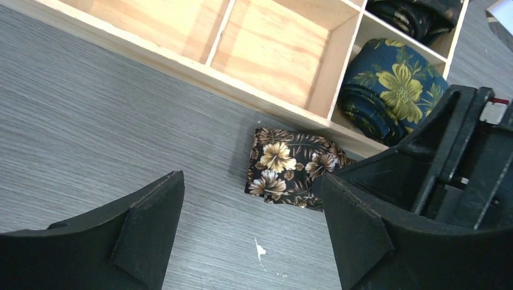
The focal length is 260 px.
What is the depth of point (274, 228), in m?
0.26
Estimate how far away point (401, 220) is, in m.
0.08
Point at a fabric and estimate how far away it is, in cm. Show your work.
Location: (294, 156)
Opposite edges: (294, 204), (306, 134)
Span in pixels = √((306 − 294)² + (204 − 134)²) = 71 px
Actual span ≈ 6.1 cm
Distance from the camera = focal length × actual span / span in pixels = 260 × 6.1 / 71 = 22.3 cm
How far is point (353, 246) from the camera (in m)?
0.10
